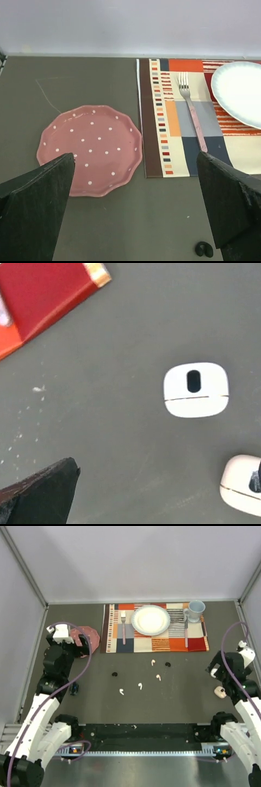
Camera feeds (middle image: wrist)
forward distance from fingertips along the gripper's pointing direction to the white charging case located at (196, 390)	3.9 inches
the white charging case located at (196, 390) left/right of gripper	right
